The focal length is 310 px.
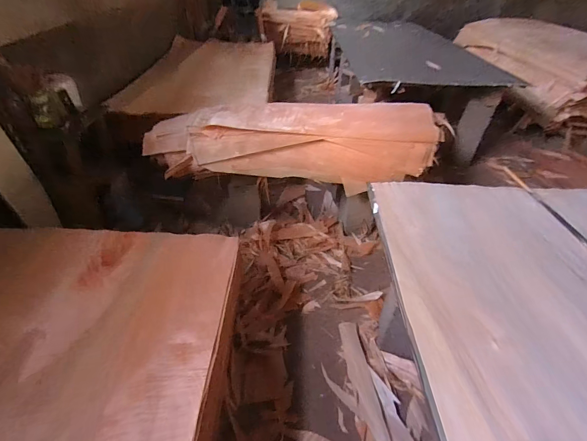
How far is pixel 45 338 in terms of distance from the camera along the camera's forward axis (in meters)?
1.09

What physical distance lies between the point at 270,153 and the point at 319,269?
2.608ft

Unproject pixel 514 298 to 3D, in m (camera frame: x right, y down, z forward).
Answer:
(0.578, 0.205, 0.811)

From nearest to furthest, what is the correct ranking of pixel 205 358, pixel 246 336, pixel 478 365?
pixel 478 365, pixel 205 358, pixel 246 336

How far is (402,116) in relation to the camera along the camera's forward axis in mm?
1842

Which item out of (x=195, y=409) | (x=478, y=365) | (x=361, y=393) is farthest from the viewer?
(x=361, y=393)

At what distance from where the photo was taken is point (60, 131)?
7.019 ft

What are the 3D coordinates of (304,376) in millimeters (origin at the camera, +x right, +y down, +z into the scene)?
(52, 745, 1488)

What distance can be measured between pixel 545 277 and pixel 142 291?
1.38 metres

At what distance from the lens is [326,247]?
2.10 metres

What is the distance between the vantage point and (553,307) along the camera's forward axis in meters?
0.78

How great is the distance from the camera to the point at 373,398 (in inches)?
53.98

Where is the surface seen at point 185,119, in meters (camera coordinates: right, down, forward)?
(-0.671, -0.626, 1.916)

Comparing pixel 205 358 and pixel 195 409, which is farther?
pixel 205 358

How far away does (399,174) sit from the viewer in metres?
1.83

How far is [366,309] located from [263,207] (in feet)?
2.98

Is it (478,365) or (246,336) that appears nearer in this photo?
(478,365)

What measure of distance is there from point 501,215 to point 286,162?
44.39 inches

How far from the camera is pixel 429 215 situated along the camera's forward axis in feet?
3.54

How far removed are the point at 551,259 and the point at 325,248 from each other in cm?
131.1

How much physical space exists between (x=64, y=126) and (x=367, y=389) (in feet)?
8.14

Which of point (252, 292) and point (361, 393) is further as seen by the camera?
point (252, 292)

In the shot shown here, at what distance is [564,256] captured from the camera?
3.020 feet
